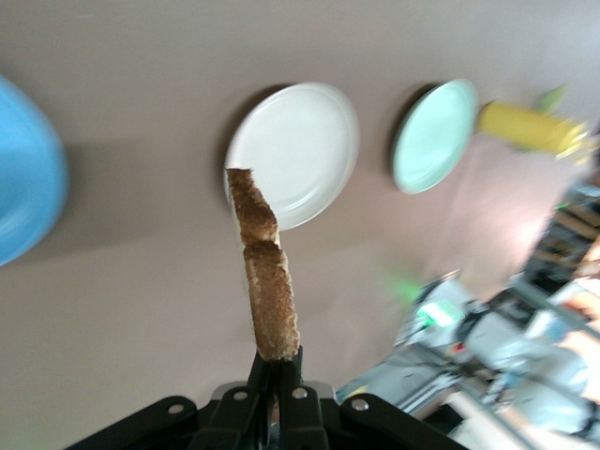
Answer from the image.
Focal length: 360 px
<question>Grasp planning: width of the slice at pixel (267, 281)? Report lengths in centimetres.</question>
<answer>Approx. 1.7 cm.</answer>
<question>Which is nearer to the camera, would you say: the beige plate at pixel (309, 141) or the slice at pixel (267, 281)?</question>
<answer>The slice.</answer>
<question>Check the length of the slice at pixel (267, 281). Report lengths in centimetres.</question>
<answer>Approx. 8.7 cm.</answer>
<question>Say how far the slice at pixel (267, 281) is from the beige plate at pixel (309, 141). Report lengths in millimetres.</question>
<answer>Approx. 376 mm.</answer>
